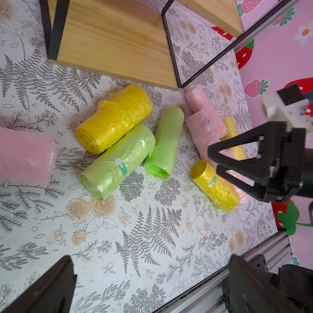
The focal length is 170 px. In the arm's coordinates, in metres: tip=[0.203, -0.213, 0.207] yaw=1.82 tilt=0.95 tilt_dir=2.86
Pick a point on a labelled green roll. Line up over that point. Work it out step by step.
Labelled green roll: at (119, 161)
Going straight down, the gripper lands at: (74, 237)
Offset right in the picture ≈ 0.041 m
Offset up in the picture ≈ 0.102 m
Picture right, in the arm's axes = (cos(yaw), sin(yaw)) = (cos(1.82), sin(1.82)) = (-0.247, 0.969)
Picture up, in the arm's axes = (-sin(yaw), cos(yaw)) = (-0.969, -0.247)
Move = offset right × picture right + offset up × picture up = 0.041 × (-0.247, 0.969) + 0.102 × (-0.969, -0.247) = (-0.109, 0.015) m
Target = tip + move = (0.203, -0.213) + (-0.109, 0.015) = (0.094, -0.198) m
Distance to move = √((-0.109)² + 0.015²) = 0.110 m
Already lined up (within 0.02 m)? 0.110 ≥ 0.02, so no
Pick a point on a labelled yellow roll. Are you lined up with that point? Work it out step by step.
Labelled yellow roll: at (215, 185)
Going straight down, the gripper lands at: (74, 237)
Offset right in the picture ≈ 0.273 m
Offset up in the picture ≈ 0.090 m
Picture right, in the arm's axes = (cos(yaw), sin(yaw)) = (cos(1.82), sin(1.82)) = (-0.247, 0.969)
Picture up, in the arm's axes = (-sin(yaw), cos(yaw)) = (-0.969, -0.247)
Move = offset right × picture right + offset up × picture up = 0.273 × (-0.247, 0.969) + 0.090 × (-0.969, -0.247) = (-0.155, 0.242) m
Target = tip + move = (0.203, -0.213) + (-0.155, 0.242) = (0.048, 0.029) m
Distance to move = √((-0.155)² + 0.242²) = 0.287 m
Lined up (within 0.02 m)? 0.287 ≥ 0.02, so no
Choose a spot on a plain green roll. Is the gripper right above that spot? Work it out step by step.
Plain green roll: at (165, 143)
Going straight down, the gripper lands at: (74, 237)
Offset right in the picture ≈ 0.134 m
Offset up in the picture ≈ 0.153 m
Picture right, in the arm's axes = (cos(yaw), sin(yaw)) = (cos(1.82), sin(1.82)) = (-0.247, 0.969)
Picture up, in the arm's axes = (-sin(yaw), cos(yaw)) = (-0.969, -0.247)
Move = offset right × picture right + offset up × picture up = 0.134 × (-0.247, 0.969) + 0.153 × (-0.969, -0.247) = (-0.181, 0.092) m
Target = tip + move = (0.203, -0.213) + (-0.181, 0.092) = (0.022, -0.121) m
Distance to move = √((-0.181)² + 0.092²) = 0.203 m
Lined up (within 0.02 m)? 0.203 ≥ 0.02, so no
